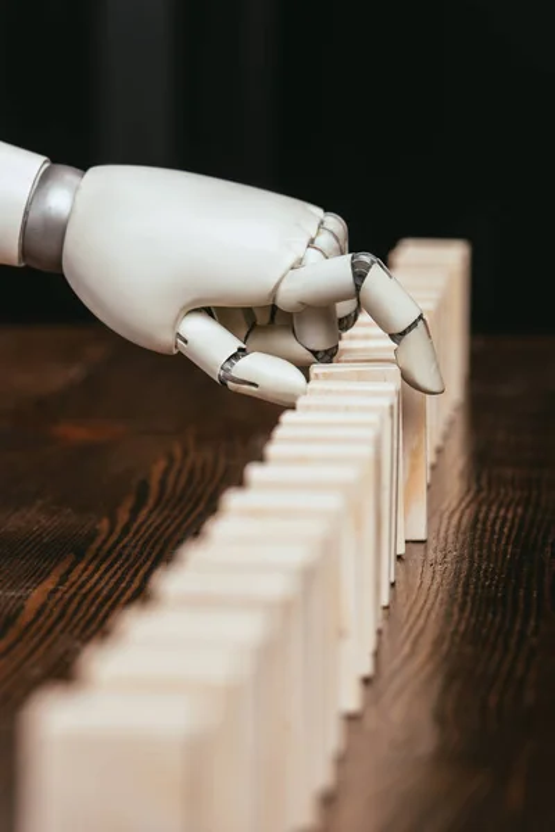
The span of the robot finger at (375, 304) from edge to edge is 16 millimeters.
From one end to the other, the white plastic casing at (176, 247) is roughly 95 millimeters.
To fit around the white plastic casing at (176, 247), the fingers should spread 68 millimeters.
